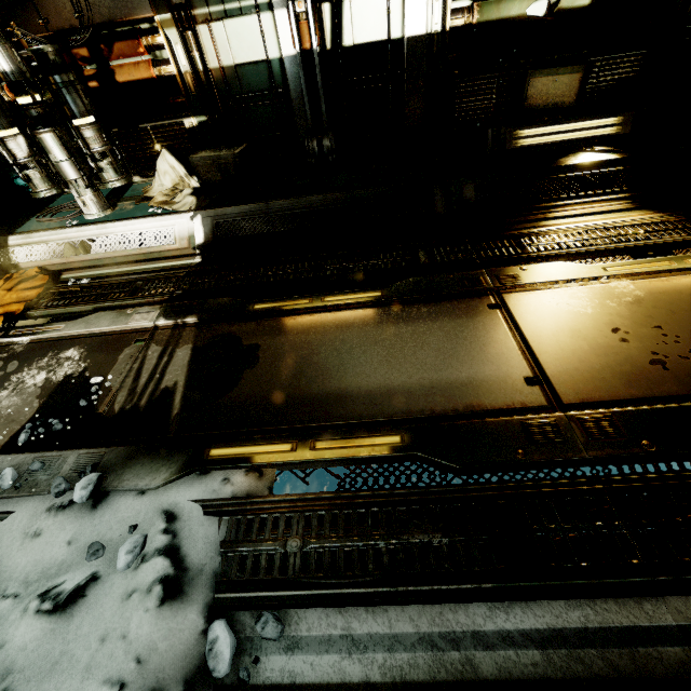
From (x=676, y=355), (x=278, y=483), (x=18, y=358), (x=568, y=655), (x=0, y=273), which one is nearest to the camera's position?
(x=568, y=655)

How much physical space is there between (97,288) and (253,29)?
13.9 ft

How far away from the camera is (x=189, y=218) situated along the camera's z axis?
4887 mm

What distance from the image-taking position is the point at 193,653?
1.67m

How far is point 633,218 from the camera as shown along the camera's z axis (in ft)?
13.6

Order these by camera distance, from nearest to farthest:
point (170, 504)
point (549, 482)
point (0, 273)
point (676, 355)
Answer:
point (549, 482) < point (170, 504) < point (676, 355) < point (0, 273)

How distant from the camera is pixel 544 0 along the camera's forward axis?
16.0 ft

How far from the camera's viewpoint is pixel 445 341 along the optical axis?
3055 millimetres

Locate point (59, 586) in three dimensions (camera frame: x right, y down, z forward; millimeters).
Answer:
(-1509, 1275, 1825)

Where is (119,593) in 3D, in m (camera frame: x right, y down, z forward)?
(-1.18, 1.29, 1.80)

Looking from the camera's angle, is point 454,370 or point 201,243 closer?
point 454,370

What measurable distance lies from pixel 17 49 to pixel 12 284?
2779 millimetres

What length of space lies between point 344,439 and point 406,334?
1.22 meters

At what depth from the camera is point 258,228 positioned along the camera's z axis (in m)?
4.82

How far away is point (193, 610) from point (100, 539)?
0.80 meters

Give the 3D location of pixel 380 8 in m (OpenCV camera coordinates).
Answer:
(0.49, -4.68, 4.79)

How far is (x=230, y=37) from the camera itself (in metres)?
4.98

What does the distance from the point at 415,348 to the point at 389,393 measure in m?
0.55

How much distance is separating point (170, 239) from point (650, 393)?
5.59 metres

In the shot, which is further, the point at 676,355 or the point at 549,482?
the point at 676,355

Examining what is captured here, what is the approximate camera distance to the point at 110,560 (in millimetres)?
1970

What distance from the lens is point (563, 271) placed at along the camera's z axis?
138 inches

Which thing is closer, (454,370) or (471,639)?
(471,639)
